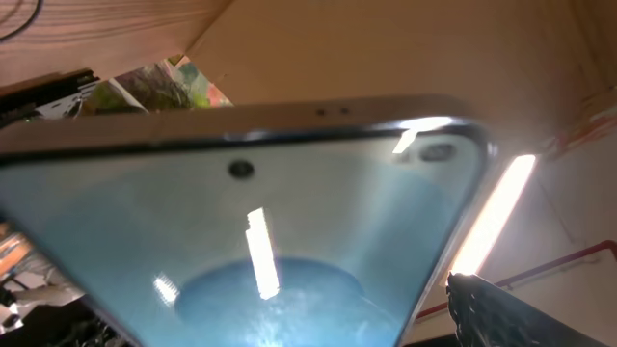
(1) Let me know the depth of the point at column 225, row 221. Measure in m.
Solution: 0.063
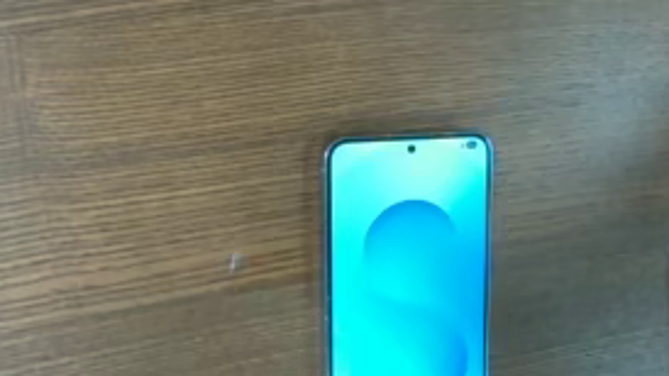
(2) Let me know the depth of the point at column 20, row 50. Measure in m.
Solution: 0.271
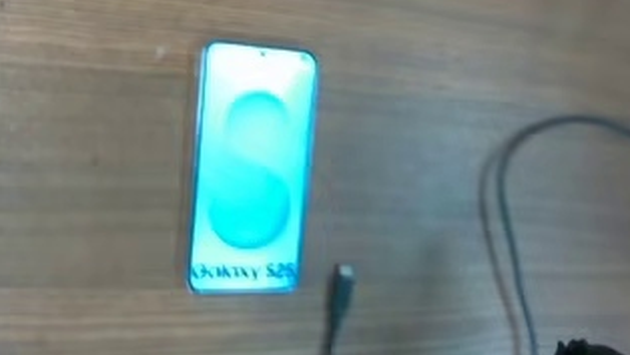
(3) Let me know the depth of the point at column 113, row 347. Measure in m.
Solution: 0.367
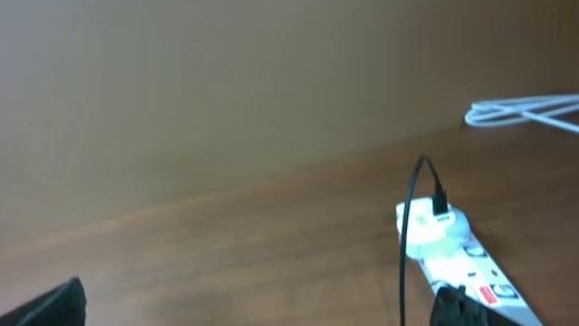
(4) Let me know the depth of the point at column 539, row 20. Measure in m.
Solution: 0.605
